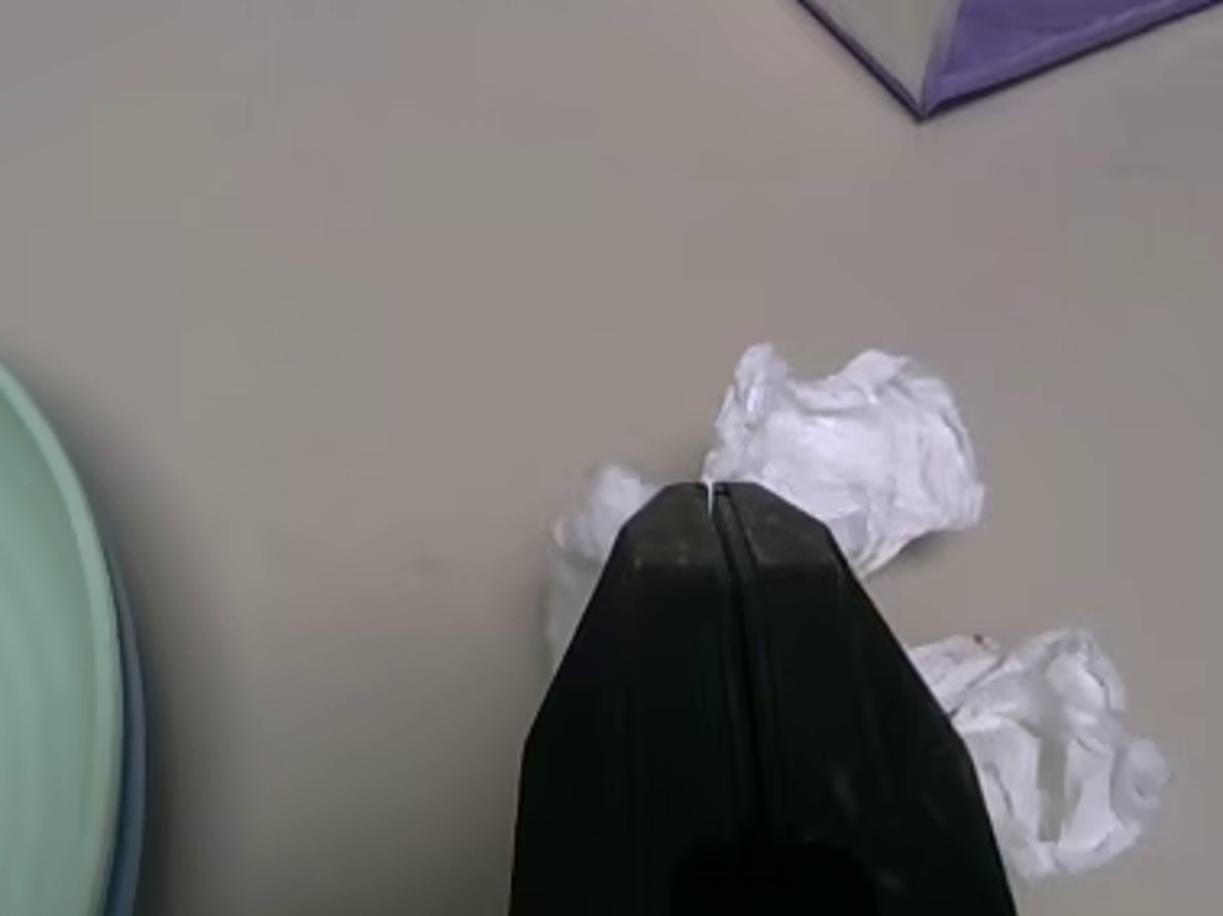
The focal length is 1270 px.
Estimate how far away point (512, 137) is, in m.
0.241
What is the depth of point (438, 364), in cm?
21.0
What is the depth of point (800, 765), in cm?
8.0
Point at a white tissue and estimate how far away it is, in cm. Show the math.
Position in the image: (1075, 788)
Opposite edges: (1012, 652), (1109, 860)
Size in pixels = √((1109 − 1012)² + (860 − 652)²) = 230 px
Real size ≈ 2.0 cm
Distance = focal length × real size ÷ size in pixels = 1270 × 2.0 ÷ 230 = 11.0 cm
